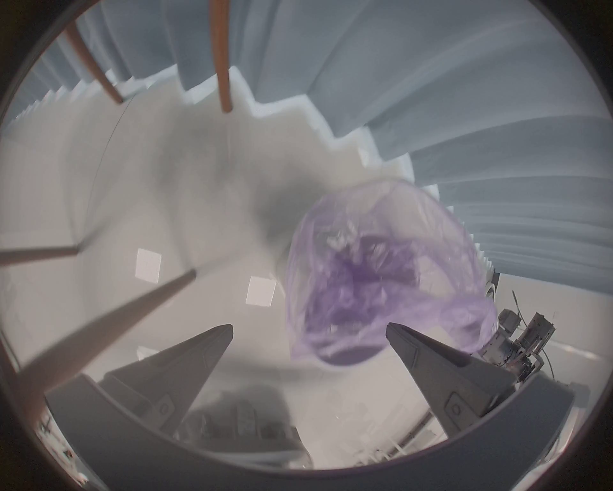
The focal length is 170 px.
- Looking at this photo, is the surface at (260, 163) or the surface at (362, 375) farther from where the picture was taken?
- It would be the surface at (362, 375).
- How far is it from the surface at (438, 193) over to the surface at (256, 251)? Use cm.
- Best guess: 73.9 cm.
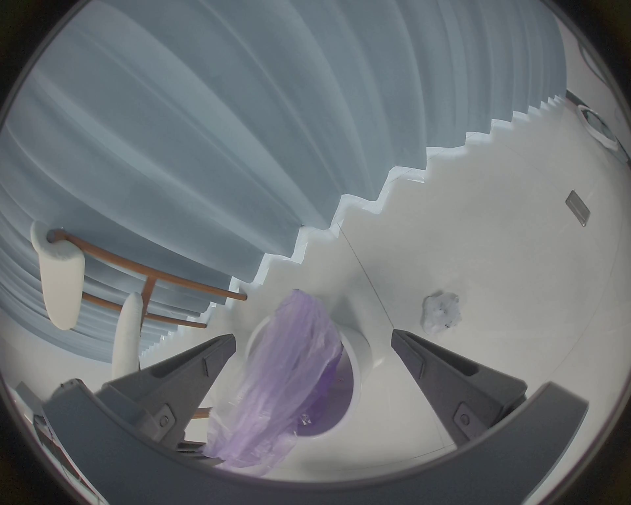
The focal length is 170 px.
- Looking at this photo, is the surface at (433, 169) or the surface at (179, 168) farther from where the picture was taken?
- It would be the surface at (433, 169).
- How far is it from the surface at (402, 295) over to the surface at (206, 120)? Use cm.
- Best guess: 59.7 cm.
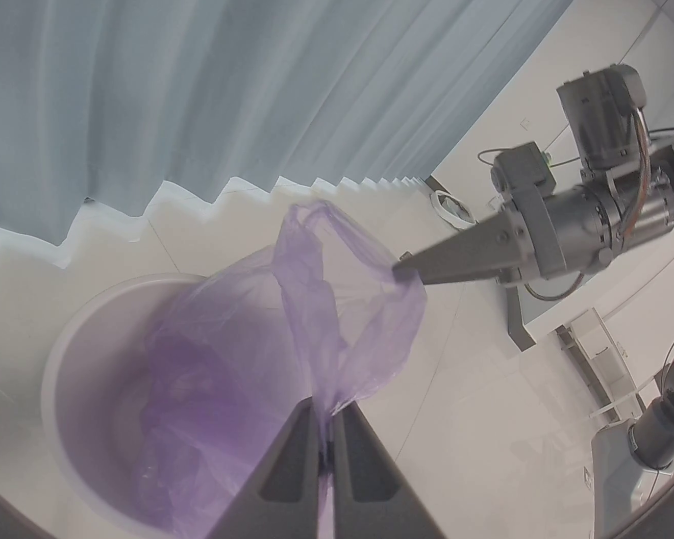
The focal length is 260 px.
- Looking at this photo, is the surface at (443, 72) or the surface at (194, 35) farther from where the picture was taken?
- It would be the surface at (443, 72).
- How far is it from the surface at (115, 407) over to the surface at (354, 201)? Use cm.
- Best guess: 101.2 cm.
